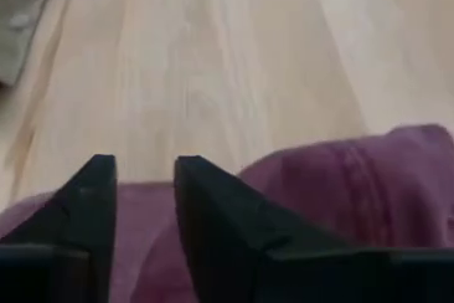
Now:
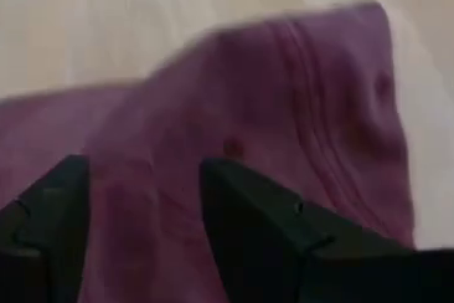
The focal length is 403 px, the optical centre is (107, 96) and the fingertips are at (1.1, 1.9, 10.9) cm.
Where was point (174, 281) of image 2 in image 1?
out of view
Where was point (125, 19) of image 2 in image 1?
[181, 118]
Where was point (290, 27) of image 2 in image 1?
[354, 152]
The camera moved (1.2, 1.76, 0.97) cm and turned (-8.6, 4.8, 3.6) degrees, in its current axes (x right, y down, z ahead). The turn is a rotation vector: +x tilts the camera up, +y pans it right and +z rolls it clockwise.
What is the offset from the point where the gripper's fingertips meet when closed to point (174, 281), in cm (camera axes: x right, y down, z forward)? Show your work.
Match in image 1: out of view, so can't triangulate
Depth ≈ 12.7 cm
Right of the camera = (x - centre x) * depth / focal length = (174 - 107) * 12.7 / 403 = 2.1 cm
Down from the camera = (y - centre y) * depth / focal length = (281 - 96) * 12.7 / 403 = 5.8 cm
Offset = (right, down, depth) - fingertips = (2.1, 5.8, 12.7) - (1.1, 1.9, 10.9) = (1.0, 3.9, 1.8) cm
Between the fingers? no
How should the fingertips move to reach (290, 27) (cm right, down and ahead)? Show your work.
Match in image 1: (354, 152)
Lens distortion: small
With the camera's turn undone = (354, 152) rotated by (8.6, -4.8, -3.6) degrees = (309, 76)
Disparity in y = 76 - 27 = 49 px
Pixels from centre = 76 - 96 = -20 px
Depth = (focal length * move down - pixels from centre * move ahead) / disparity = (403 * 1.76 - (-20) * 0.97) / 49 = (709.28 - (-19.4)) / 49 = 728.68 / 49 = 14.9 cm
Right of the camera = (x - centre x) * depth / focal length = (290 - 107) * 14.9 / 403 = 6.8 cm
Down from the camera = (y - centre y) * depth / focal length = (27 - 96) * 14.9 / 403 = -2.6 cm
Offset = (right, down, depth) - fingertips = (6.8, -2.6, 14.9) - (1.1, 1.9, 10.9) = (5.7, -4.5, 4.0) cm
Between the fingers? no
